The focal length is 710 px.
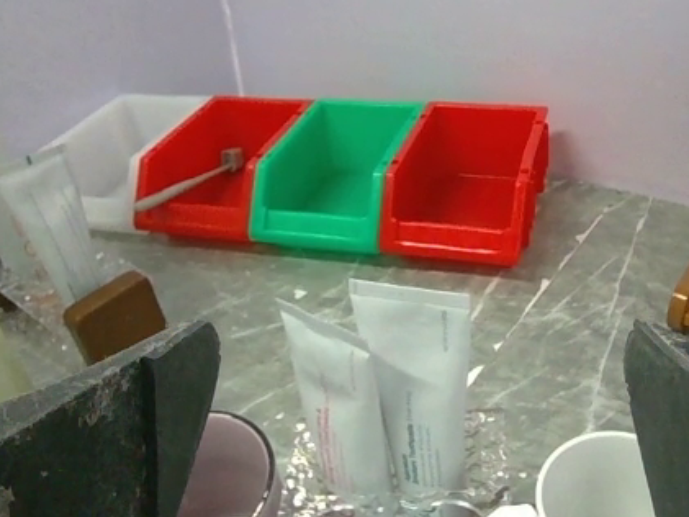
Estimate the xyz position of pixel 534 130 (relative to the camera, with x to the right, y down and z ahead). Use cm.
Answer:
(17.0, -11.5, 61.9)

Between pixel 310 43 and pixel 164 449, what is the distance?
30.44 inches

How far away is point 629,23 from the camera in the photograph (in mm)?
582

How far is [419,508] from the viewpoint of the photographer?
0.308 metres

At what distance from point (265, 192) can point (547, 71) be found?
0.944 feet

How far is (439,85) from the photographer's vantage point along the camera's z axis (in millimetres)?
753

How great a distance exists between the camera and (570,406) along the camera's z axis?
46.1 cm

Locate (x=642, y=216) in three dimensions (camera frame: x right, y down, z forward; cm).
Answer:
(27.4, -3.8, 62.2)

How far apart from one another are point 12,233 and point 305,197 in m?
0.255

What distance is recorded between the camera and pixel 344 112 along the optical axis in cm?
72.5

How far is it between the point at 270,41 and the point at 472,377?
55.8cm

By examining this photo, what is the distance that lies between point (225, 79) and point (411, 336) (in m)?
0.741

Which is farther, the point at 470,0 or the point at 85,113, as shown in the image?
the point at 85,113

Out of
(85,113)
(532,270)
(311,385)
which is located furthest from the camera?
(85,113)

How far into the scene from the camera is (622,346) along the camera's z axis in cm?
49.7

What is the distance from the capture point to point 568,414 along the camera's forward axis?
45.7 cm

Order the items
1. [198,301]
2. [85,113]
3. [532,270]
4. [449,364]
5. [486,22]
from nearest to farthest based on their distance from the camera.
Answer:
[449,364] → [532,270] → [198,301] → [486,22] → [85,113]

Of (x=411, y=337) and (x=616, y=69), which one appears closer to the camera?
(x=411, y=337)

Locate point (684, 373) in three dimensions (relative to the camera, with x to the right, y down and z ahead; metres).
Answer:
(0.054, 0.018, 0.106)

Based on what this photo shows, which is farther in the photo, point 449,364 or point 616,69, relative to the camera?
point 616,69

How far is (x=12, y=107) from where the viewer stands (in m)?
0.749

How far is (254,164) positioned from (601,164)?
0.329 meters

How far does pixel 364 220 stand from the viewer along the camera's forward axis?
0.602 meters
